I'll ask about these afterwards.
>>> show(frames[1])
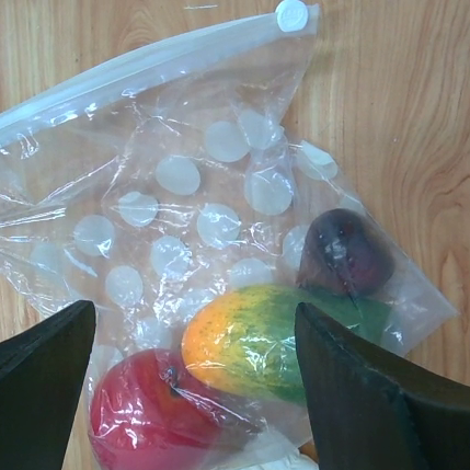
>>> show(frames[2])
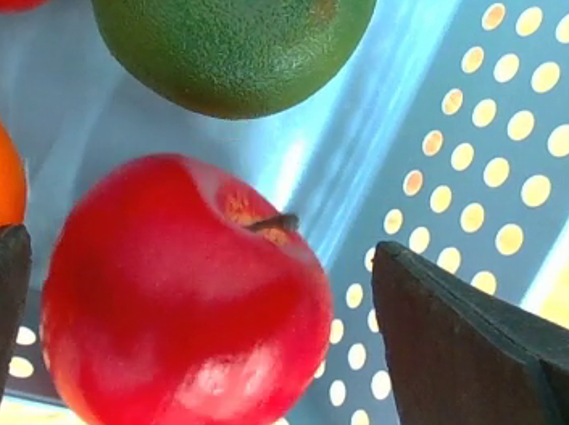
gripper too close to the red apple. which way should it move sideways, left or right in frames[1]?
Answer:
right
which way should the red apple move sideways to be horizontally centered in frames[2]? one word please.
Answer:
right
